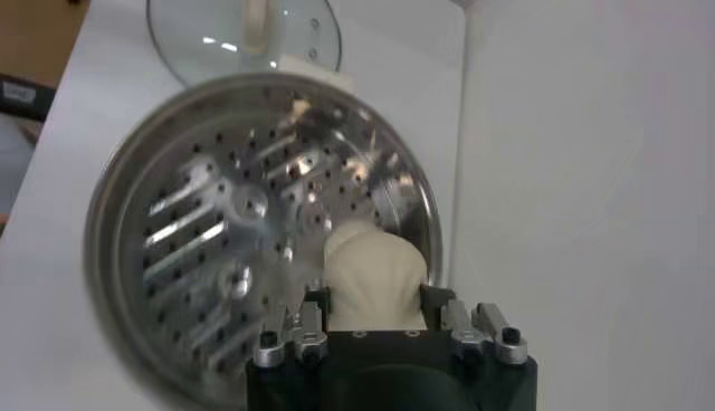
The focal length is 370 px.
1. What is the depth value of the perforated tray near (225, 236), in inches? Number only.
14
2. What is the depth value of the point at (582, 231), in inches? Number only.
17
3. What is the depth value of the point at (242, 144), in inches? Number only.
15
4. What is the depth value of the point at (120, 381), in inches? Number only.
17
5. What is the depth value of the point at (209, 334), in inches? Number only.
13
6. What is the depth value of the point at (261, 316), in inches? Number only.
14
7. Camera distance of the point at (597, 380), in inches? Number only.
15
